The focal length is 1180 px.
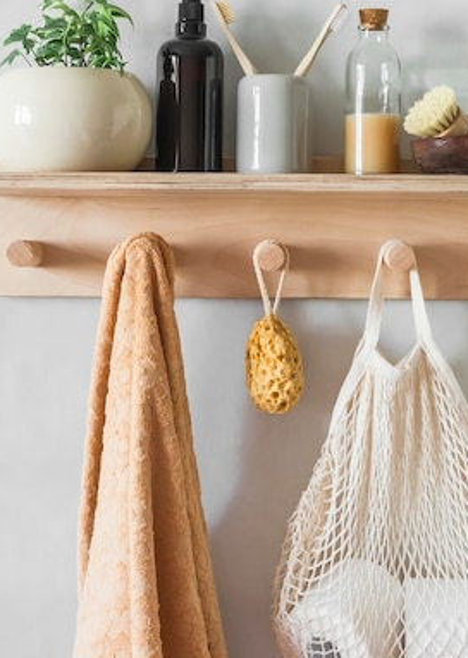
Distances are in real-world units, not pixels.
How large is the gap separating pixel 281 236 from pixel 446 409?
237mm

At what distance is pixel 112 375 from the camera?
1.10 meters

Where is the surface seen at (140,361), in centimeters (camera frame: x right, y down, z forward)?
(-9, 3, 107)

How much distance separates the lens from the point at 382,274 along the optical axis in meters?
1.18

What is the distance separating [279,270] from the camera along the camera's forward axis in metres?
1.17

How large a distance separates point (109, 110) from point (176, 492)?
352mm

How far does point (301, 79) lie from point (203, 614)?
0.51 metres

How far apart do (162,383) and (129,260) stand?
121mm

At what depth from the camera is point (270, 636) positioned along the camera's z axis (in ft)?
3.94

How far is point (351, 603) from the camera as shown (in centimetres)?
107

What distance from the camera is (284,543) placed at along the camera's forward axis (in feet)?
3.77

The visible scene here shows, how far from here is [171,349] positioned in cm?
110

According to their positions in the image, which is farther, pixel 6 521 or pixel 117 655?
pixel 6 521

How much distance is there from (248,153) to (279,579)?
41 centimetres

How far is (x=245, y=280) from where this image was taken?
3.87ft

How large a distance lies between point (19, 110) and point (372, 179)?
1.06ft

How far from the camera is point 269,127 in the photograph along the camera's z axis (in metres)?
1.10

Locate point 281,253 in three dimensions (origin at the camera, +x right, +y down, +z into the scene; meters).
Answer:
(0.05, -0.07, 1.14)

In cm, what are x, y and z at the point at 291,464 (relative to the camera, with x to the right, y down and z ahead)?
(6, 14, 120)
